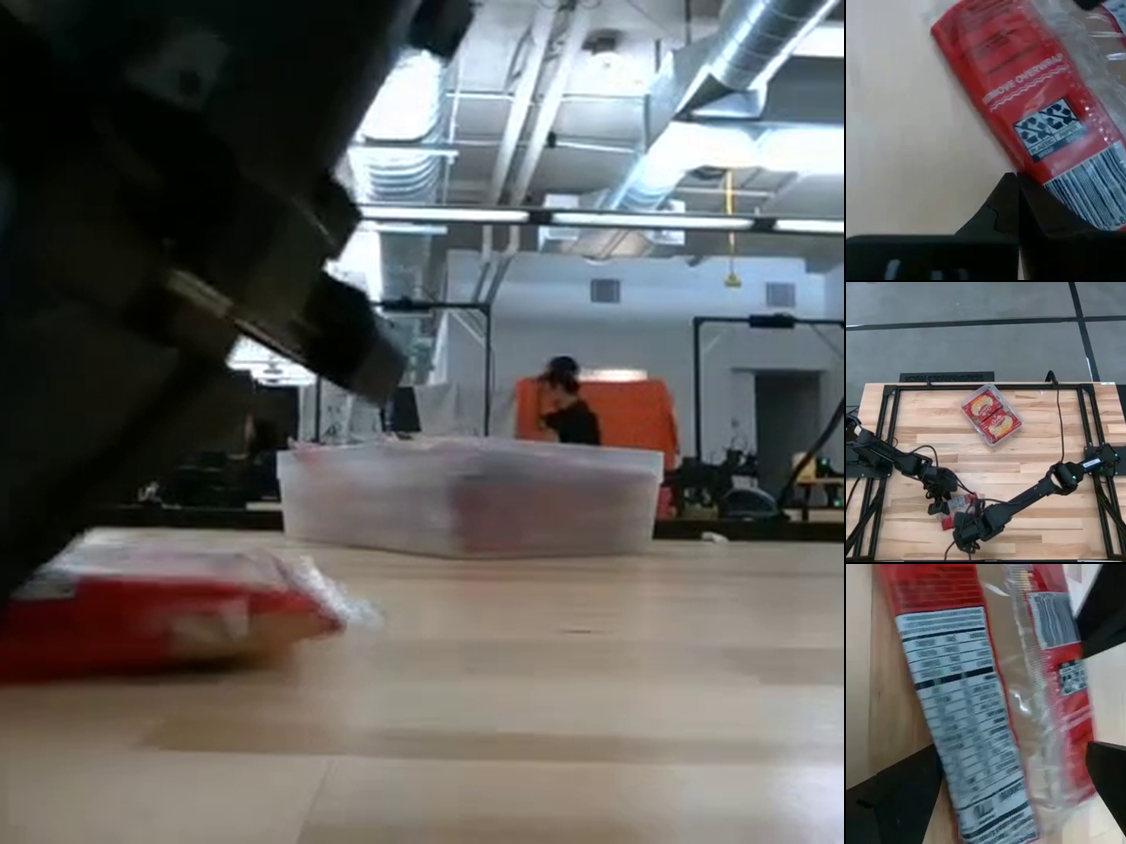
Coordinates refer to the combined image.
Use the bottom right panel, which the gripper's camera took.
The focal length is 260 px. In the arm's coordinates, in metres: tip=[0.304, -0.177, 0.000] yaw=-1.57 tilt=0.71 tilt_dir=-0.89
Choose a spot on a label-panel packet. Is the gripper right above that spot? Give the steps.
Label-panel packet: pixel (961, 716)
Going straight down, the gripper lands at: (1011, 755)
Gap right in the picture ≈ -0.026 m
Gap up in the picture ≈ 0.016 m
Picture right, in the arm's axes = (cos(yaw), sin(yaw)) = (cos(-1.57), sin(-1.57)) = (0.001, -1.000)
Picture up, in the arm's axes = (-sin(yaw), cos(yaw)) = (1.000, 0.001)
Move = gap right · picture right + gap up · picture up = -0.026 · (0.001, -1.000) + 0.016 · (1.000, 0.001) = (0.016, 0.026) m
New position = tip + move = (0.304, -0.177) + (0.016, 0.026) = (0.320, -0.151) m
Distance to move = √(0.016² + 0.026²) = 0.031 m
Lined up (within 0.02 m)? 0.031 ≥ 0.02, so no
